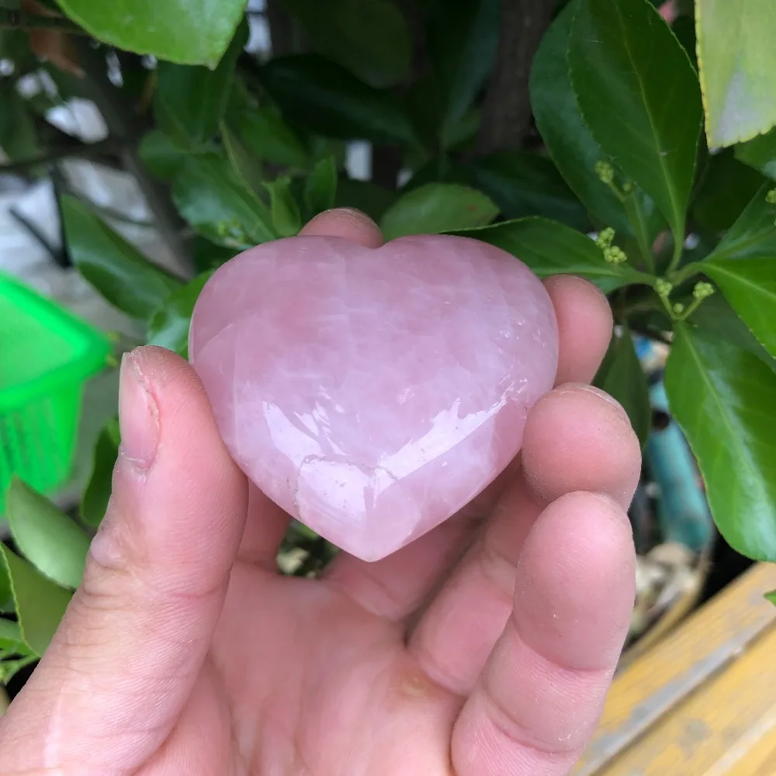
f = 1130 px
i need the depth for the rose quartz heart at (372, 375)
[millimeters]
~208 millimeters

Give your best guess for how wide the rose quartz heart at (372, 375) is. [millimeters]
~66 millimeters

